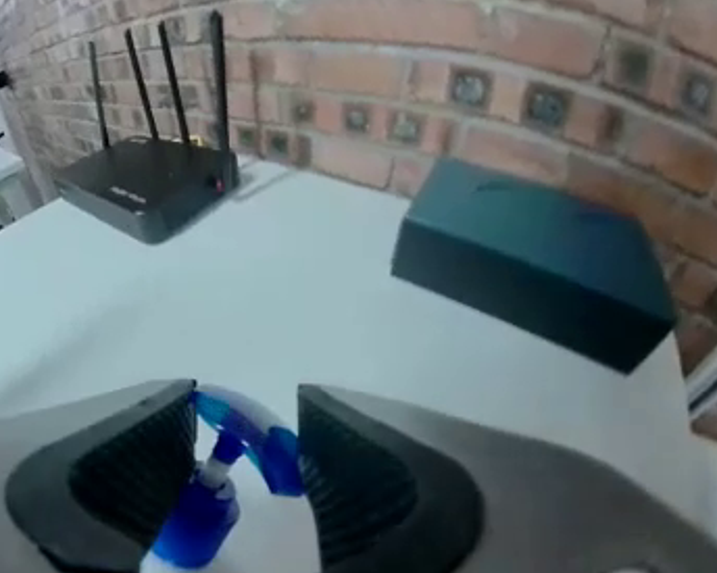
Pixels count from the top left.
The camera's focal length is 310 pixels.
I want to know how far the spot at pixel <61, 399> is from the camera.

Around 16.1 cm.

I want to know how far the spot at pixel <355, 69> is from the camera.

Around 32.4 cm.

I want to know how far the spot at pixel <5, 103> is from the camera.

Around 67.5 cm.

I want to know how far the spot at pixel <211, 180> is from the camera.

Around 32.8 cm.

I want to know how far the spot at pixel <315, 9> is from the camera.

Around 28.3 cm.

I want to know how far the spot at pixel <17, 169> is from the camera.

Around 39.8 cm.

